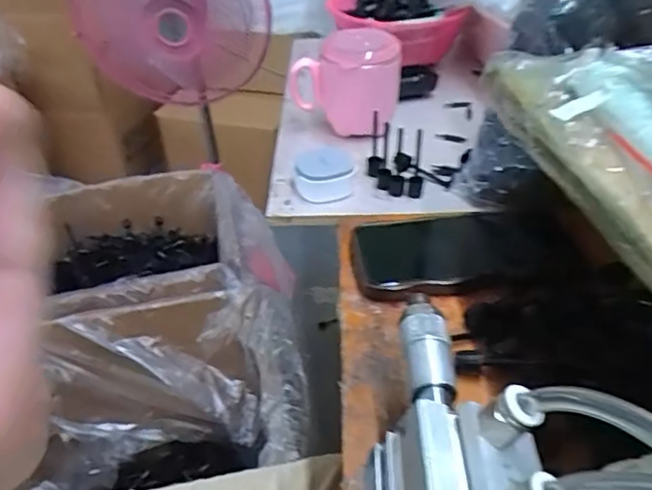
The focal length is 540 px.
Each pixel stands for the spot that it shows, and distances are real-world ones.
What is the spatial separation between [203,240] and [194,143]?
59.5cm

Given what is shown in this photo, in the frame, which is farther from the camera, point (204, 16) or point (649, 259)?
point (204, 16)

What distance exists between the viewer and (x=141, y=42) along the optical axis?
1026 millimetres

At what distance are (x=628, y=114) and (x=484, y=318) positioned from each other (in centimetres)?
15.7

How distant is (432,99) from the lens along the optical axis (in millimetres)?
644

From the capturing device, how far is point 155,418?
2.866ft

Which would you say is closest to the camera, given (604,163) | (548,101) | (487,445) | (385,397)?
(487,445)

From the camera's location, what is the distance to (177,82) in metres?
1.08

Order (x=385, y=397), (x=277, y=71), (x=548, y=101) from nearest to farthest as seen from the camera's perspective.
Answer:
(x=548, y=101), (x=385, y=397), (x=277, y=71)

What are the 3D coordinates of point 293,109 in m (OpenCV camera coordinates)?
(-0.035, -0.148, 0.598)

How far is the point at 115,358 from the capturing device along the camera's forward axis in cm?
79.5

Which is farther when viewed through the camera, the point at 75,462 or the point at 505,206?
the point at 75,462

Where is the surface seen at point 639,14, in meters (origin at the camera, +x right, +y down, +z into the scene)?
(0.206, -0.151, 0.358)

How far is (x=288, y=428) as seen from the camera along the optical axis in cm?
59.0

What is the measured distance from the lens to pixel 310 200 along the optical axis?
1.612 feet

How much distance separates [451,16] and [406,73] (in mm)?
85

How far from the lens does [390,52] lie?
53.3 centimetres

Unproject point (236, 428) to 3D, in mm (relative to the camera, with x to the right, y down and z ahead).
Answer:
(-128, 263, 780)

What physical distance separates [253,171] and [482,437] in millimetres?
1532

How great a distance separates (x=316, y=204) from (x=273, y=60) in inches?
30.19

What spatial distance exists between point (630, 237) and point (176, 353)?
0.70m

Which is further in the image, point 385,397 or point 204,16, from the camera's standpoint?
point 204,16

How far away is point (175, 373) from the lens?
791 millimetres
